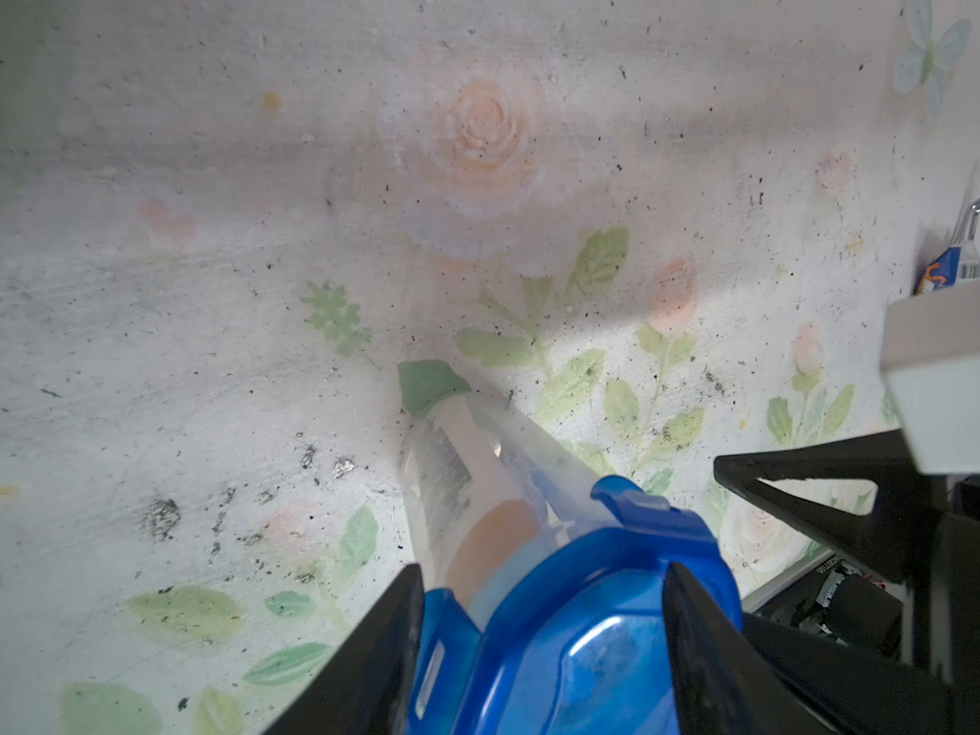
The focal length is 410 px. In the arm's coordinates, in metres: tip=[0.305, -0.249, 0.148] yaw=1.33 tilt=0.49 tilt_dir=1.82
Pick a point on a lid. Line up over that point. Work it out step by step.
Lid: pixel (579, 637)
Spot straight below the gripper: (436, 396)
Gap right in the picture ~ 0.004 m
Gap up in the picture ~ -0.009 m
Picture right, in the arm's axes = (cos(yaw), sin(yaw)) = (cos(1.33), sin(1.33)) = (0.238, 0.971)
Picture up, in the arm's axes = (-sin(yaw), cos(yaw)) = (-0.971, 0.238)
Move = gap right * picture right + gap up * picture up = 0.004 * (0.238, 0.971) + (-0.009) * (-0.971, 0.238) = (0.010, 0.002) m
New position = tip + move = (0.305, -0.249) + (0.010, 0.002) = (0.315, -0.247) m
Distance to move = sqrt(0.010**2 + 0.002**2) = 0.010 m
Lined up before moving (within 0.02 m)? 0.010 < 0.02, so yes
